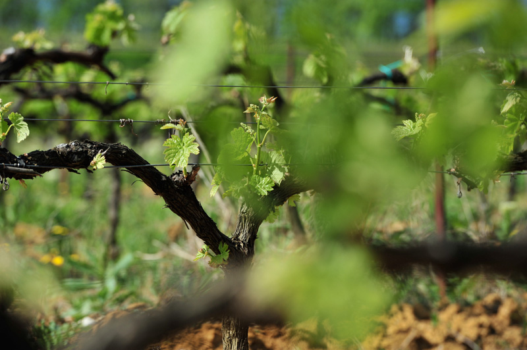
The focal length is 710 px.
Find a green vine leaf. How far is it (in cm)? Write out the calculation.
Location: (180, 150)
Edge pixels: (166, 162), (194, 137)
Apparent span = sqrt((194 - 166)^2 + (162 - 137)^2) = 38 px
Actual span ≈ 7.8 cm
Depth = focal length * actual span / apparent span = 710 * 7.8 / 38 = 145.7 cm
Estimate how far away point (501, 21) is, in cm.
73.8
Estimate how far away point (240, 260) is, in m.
1.653
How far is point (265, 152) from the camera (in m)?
1.558
